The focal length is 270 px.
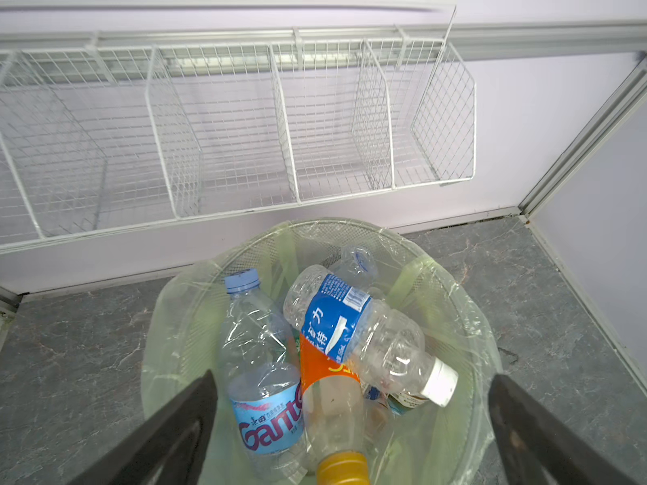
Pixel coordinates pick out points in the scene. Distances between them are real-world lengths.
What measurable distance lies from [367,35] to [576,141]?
0.564 m

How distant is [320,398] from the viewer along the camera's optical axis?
0.241 meters

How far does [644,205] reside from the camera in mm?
470

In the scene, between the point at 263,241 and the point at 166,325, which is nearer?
the point at 166,325

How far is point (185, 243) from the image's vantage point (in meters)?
0.560

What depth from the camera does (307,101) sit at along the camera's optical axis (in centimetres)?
39.0

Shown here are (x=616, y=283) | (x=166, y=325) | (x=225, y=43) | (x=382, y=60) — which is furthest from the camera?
(x=616, y=283)

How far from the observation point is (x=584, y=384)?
0.471 meters

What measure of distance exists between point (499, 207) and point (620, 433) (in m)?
0.485

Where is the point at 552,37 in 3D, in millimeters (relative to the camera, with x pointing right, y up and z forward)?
(320, 268, 350)

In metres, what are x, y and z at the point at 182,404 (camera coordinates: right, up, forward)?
(-0.040, -0.043, 0.083)

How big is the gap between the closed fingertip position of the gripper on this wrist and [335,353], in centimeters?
15.2

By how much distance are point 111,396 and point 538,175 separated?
0.979 m

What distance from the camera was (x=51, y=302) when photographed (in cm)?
56.6

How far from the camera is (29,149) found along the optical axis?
37.1 cm

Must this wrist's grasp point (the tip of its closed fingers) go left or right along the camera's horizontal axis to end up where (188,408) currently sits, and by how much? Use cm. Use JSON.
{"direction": "left", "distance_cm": 4.7}

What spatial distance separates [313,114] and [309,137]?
0.120ft

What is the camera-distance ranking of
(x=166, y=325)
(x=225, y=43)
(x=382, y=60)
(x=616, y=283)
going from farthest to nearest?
(x=616, y=283), (x=382, y=60), (x=225, y=43), (x=166, y=325)

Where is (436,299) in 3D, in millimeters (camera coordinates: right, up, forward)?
(117, -54, 272)

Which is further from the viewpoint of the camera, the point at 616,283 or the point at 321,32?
the point at 616,283

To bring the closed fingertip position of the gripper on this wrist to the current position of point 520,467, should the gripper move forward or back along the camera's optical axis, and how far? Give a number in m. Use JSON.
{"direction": "back", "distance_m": 0.019}

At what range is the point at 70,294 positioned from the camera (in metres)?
0.575

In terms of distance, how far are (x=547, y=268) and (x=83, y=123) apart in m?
0.878

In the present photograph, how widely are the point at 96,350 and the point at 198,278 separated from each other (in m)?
0.405

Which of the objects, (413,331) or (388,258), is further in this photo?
(388,258)

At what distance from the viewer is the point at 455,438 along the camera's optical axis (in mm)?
204

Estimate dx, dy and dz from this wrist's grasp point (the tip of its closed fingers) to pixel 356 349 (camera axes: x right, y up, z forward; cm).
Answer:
(2.3, -3.8, 14.4)
